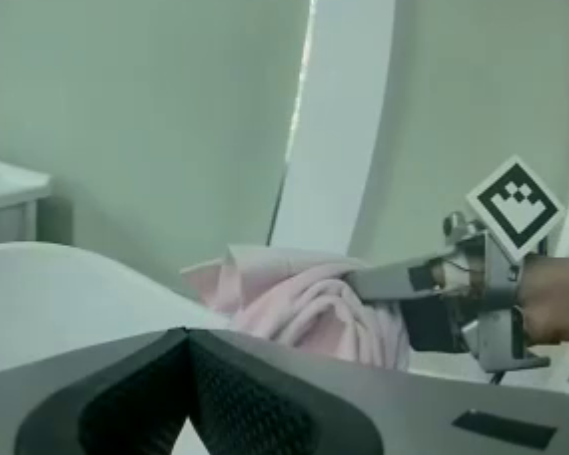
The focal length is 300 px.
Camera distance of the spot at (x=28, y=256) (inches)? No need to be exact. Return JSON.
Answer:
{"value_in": 27}
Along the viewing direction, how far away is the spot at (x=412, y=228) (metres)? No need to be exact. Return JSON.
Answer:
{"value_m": 1.02}
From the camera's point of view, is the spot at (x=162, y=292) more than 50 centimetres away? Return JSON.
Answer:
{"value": true}
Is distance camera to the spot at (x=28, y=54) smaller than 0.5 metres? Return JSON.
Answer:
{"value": false}
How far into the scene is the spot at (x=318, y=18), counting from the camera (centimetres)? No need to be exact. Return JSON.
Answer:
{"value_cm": 72}
